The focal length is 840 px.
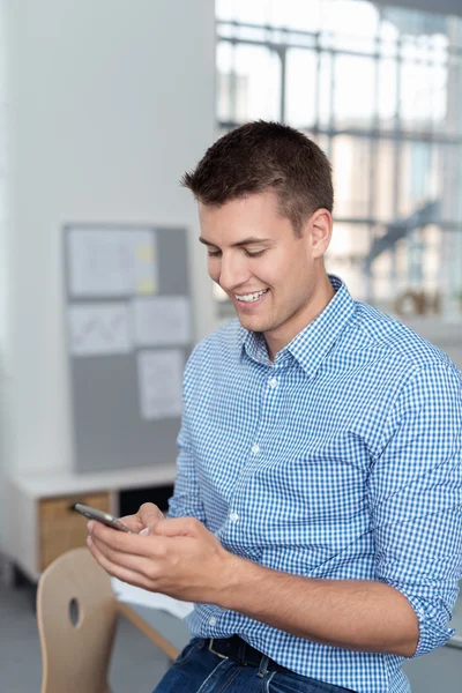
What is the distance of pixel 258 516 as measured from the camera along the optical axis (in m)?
1.43

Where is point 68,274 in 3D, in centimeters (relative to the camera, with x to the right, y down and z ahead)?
(-79, -35, 407)

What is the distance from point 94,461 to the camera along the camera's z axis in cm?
410

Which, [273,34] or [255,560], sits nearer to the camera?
[255,560]

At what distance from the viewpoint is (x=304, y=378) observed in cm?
147

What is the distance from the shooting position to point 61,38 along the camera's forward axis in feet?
13.2

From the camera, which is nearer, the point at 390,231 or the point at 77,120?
the point at 77,120

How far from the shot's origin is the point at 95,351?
412cm

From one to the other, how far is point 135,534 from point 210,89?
3.71 m

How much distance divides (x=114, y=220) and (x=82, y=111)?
548 millimetres

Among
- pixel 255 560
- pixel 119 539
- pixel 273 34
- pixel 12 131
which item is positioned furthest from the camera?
pixel 273 34

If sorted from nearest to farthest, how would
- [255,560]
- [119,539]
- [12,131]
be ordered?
1. [119,539]
2. [255,560]
3. [12,131]

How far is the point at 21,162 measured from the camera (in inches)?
156

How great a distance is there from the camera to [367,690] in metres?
1.33

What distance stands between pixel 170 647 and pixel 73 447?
2.51 meters

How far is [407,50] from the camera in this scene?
570cm

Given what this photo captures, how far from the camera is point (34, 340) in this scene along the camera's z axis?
4051mm

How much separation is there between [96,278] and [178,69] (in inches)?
47.2

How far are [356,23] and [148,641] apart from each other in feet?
13.1

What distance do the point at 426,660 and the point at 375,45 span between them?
15.6 feet

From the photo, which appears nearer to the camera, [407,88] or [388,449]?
[388,449]

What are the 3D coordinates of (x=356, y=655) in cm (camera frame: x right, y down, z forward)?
(20, 49, 134)

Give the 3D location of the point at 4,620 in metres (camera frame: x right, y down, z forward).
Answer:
(-0.98, 1.19, 3.64)
